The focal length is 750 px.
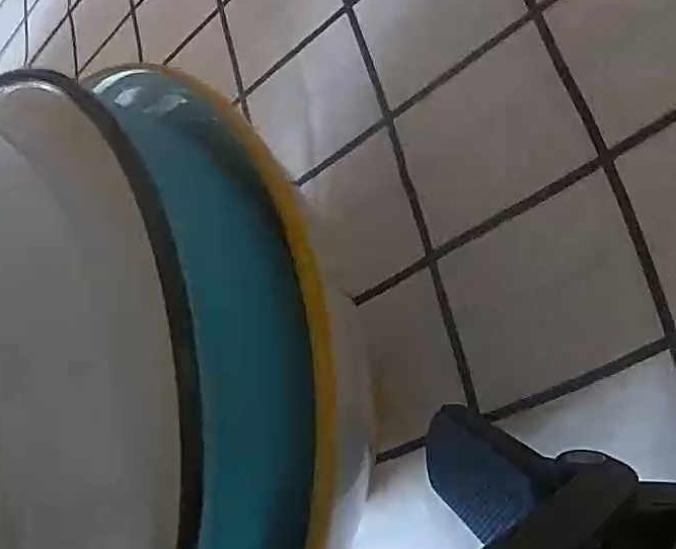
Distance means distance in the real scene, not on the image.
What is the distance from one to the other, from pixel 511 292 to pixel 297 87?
0.306ft

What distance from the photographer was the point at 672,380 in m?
0.137

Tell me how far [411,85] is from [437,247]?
0.139ft

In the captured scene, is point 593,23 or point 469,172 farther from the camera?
point 469,172

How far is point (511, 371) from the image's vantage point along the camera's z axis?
0.162 metres

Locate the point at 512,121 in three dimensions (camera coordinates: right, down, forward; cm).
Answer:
(4.0, -3.4, 16.8)

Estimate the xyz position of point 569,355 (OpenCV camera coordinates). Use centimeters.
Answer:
(4.9, 1.7, 15.3)

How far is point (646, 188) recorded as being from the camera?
0.144 metres

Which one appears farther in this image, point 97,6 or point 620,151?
point 97,6

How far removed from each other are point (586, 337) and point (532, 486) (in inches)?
2.65

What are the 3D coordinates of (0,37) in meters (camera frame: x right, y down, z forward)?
(-0.195, -0.139, 0.397)

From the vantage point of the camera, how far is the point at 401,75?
0.191 metres

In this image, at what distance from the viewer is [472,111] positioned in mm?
175

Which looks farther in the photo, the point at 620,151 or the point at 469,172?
the point at 469,172

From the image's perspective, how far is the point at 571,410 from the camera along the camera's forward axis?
0.151 m

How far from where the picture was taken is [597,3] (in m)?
0.153

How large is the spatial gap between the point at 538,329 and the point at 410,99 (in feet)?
0.222

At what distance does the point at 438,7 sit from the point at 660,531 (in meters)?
0.142

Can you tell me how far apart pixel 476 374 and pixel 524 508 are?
78mm

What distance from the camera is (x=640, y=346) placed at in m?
0.142

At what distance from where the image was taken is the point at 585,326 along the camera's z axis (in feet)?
0.497

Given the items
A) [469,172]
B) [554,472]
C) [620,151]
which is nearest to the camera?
[554,472]

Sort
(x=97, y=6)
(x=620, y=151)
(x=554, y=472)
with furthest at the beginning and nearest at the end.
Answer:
(x=97, y=6), (x=620, y=151), (x=554, y=472)
